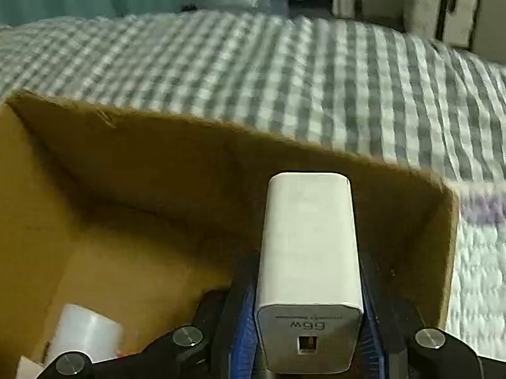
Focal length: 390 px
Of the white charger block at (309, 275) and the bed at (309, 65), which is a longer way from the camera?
bed
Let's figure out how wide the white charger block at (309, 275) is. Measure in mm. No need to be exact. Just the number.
27
